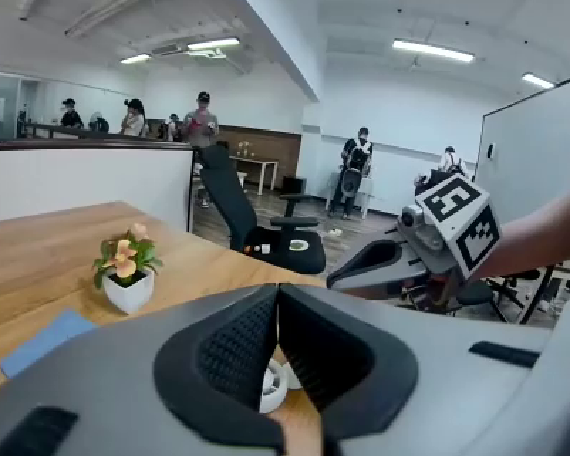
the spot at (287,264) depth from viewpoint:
123.5 cm
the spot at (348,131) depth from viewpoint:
394.6 cm
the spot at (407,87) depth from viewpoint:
336.2 cm
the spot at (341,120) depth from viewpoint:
389.2 cm
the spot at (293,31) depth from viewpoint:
180.6 cm
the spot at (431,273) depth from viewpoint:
19.6 cm
